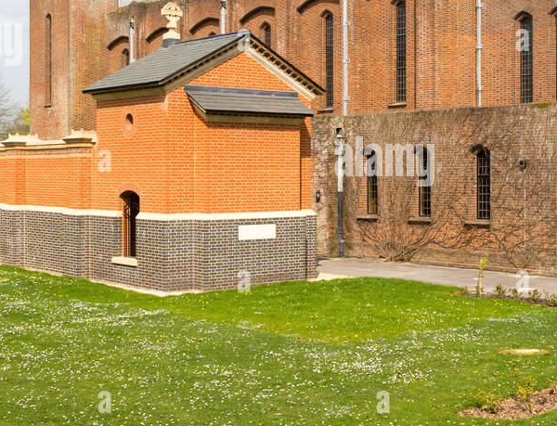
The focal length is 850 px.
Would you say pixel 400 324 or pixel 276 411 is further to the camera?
pixel 400 324

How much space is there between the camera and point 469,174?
2602 cm

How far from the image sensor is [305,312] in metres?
18.0

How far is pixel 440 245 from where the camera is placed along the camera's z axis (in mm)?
27166

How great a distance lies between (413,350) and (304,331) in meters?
2.69

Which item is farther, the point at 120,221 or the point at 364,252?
the point at 364,252

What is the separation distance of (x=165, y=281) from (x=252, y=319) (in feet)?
14.9

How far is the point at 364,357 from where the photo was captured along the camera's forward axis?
44.3ft

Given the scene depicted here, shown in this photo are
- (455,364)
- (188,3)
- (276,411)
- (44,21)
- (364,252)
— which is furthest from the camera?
(44,21)

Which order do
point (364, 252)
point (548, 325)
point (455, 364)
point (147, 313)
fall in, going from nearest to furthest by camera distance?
point (455, 364) → point (548, 325) → point (147, 313) → point (364, 252)

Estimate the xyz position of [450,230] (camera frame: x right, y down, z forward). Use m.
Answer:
(5.48, 0.56, 26.77)

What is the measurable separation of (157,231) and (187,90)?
356 cm

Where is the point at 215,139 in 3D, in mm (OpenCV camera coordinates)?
(-1530, -1826, 21543)

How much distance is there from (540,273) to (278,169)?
806cm

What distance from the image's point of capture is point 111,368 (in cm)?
1354

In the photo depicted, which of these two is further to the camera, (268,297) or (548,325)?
(268,297)

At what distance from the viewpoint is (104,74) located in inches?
2067

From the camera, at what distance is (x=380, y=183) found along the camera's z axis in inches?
1156

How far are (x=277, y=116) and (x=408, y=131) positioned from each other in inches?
280

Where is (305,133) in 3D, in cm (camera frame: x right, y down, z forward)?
(77, -220, 2350)

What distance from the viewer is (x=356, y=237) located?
3046 cm

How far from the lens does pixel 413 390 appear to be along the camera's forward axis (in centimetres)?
1139

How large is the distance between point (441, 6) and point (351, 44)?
513 cm
